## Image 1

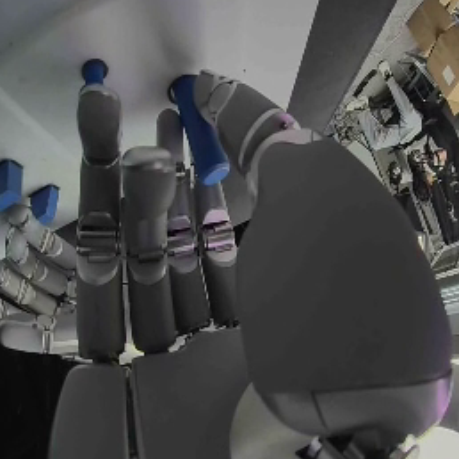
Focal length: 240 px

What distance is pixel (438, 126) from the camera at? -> 5.6 feet
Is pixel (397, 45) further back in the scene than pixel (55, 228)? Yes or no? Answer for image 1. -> yes
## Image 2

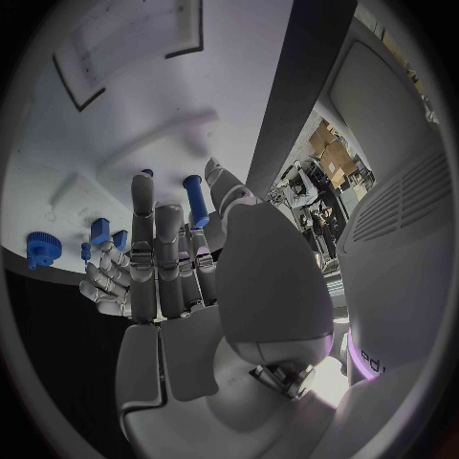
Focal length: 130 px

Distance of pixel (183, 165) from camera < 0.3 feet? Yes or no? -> no
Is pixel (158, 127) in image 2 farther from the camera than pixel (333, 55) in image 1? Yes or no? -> no
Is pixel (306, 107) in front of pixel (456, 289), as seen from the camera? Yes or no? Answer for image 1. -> yes
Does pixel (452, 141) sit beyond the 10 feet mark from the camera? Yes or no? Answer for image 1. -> no
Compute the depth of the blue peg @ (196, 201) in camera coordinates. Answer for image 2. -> 0.4 feet
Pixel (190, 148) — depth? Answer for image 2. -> 0.3 feet
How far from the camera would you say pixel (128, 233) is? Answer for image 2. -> 0.5 feet
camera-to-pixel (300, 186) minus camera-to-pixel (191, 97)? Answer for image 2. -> 6.8 feet
